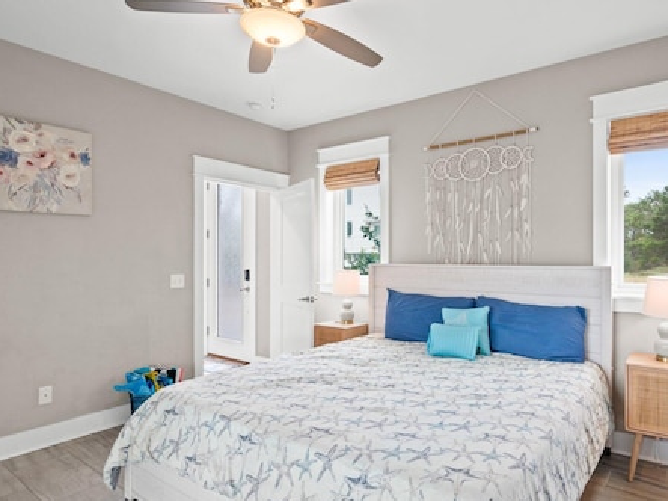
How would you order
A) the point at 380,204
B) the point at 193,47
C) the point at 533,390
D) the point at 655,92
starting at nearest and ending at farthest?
the point at 533,390
the point at 655,92
the point at 193,47
the point at 380,204

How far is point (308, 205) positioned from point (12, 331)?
2.38 meters

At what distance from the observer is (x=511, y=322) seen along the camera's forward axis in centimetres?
282

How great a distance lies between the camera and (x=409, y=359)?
2.75 meters

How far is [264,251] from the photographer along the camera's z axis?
5.40m

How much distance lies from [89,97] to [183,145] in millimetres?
754

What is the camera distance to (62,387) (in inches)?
134

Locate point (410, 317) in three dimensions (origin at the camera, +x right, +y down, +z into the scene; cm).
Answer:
(61, 53, 334)

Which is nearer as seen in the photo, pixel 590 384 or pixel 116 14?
pixel 590 384

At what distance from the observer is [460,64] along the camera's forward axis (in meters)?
3.15

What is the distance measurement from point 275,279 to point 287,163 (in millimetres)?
1308

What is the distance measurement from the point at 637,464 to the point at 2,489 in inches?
149

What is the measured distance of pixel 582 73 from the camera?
9.64ft

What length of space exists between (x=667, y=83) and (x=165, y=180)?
12.6 ft

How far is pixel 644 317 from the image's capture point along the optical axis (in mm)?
2605

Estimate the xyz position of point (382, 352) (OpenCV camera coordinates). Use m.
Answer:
(0.35, 0.71, 2.98)

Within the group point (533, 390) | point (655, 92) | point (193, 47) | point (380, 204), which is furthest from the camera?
point (380, 204)

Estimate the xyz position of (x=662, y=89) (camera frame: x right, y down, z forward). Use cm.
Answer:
(209, -103, 258)

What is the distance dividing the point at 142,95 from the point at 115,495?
297cm

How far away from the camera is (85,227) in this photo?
3.57 m

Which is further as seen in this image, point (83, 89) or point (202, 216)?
point (202, 216)

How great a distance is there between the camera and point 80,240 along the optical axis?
3540 millimetres

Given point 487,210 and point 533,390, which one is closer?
point 533,390
